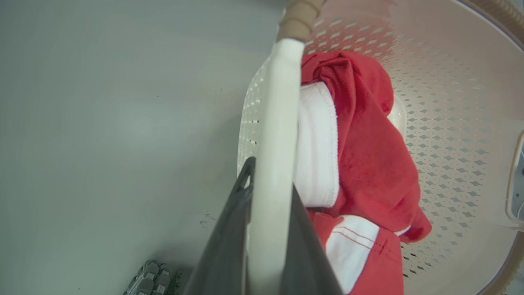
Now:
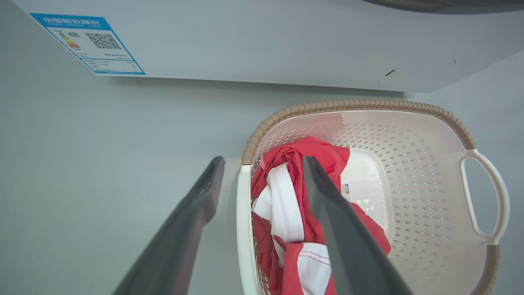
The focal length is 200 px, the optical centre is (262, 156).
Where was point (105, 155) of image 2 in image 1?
[108, 17]
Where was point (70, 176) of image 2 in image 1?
[78, 31]
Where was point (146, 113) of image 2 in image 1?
out of view
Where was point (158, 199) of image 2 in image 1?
[156, 63]
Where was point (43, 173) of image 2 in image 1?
[53, 25]
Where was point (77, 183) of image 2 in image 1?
[85, 38]
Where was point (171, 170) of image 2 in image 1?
[167, 40]
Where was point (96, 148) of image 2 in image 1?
[100, 9]
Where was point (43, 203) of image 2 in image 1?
[55, 51]
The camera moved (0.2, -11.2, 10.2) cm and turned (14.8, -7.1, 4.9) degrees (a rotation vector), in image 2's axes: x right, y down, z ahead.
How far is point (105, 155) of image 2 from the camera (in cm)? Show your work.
In image 1: (108, 17)
Lens distortion: too large to triangulate
Depth by eye ~ 27.1 cm
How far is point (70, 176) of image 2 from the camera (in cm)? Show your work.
In image 1: (78, 31)
Lens distortion: too large to triangulate
Depth by eye ~ 25.5 cm
